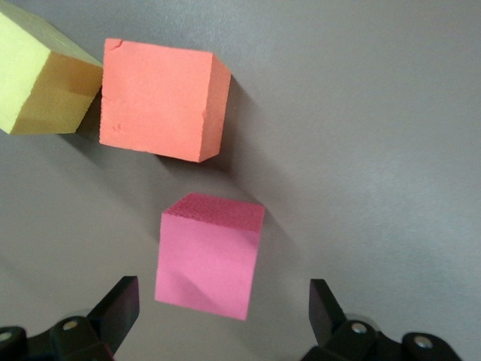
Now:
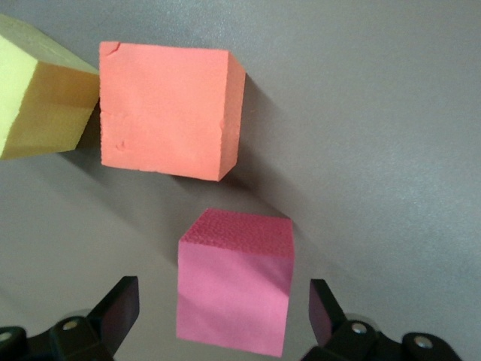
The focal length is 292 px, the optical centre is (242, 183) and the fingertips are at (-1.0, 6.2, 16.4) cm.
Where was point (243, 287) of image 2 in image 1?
[215, 256]
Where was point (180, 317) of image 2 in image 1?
[159, 281]
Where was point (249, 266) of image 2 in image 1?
[221, 238]
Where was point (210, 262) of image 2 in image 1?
[187, 233]
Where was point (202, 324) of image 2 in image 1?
[178, 288]
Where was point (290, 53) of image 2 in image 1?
[270, 59]
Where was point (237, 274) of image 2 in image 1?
[210, 245]
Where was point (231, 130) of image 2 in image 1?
[213, 121]
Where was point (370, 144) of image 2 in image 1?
[336, 142]
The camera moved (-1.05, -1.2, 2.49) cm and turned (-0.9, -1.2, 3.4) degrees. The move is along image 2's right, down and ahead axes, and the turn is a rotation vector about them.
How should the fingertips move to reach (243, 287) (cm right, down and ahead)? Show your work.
In image 1: (215, 256)
Lens distortion: small
Corrected for the turn = (215, 256) rotated by (0.9, 1.2, -3.4) degrees = (225, 252)
Disparity in y = 252 - 287 = -35 px
Pixels from centre = 252 - 183 = 69 px
Depth = (focal length * move down - pixels from centre * move ahead) / disparity = (292 * (-1.2) - 69 * 2.49) / (-35) = (-350.4 - 171.81) / (-35) = -522.21 / (-35) = 14.9 cm
Right of the camera = (x - centre x) * depth / focal length = (243 - 242) * 14.9 / 292 = 0.1 cm
Down from the camera = (y - centre y) * depth / focal length = (287 - 183) * 14.9 / 292 = 5.3 cm
From the fingertips = (right, down, depth) - fingertips = (0.1, 5.3, 14.9) - (-1.0, 6.2, 16.4) = (1.1, -0.9, -1.5) cm
If I closed now, would that point be between the fingertips? maybe
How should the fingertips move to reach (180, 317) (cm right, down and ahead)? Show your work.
In image 1: (159, 281)
Lens distortion: small
Corrected for the turn = (159, 281) rotated by (0.9, 1.2, -3.4) degrees = (172, 280)
Disparity in y = 280 - 317 = -37 px
Pixels from centre = 280 - 183 = 97 px
Depth = (focal length * move down - pixels from centre * move ahead) / disparity = (292 * (-1.2) - 97 * 2.49) / (-37) = (-350.4 - 241.53) / (-37) = -591.93 / (-37) = 16.0 cm
Right of the camera = (x - centre x) * depth / focal length = (180 - 242) * 16.0 / 292 = -3.4 cm
Down from the camera = (y - centre y) * depth / focal length = (317 - 183) * 16.0 / 292 = 7.3 cm
From the fingertips = (right, down, depth) - fingertips = (-3.4, 7.3, 16.0) - (-1.0, 6.2, 16.4) = (-2.4, 1.1, -0.4) cm
If I closed now, would that point be between the fingertips? maybe
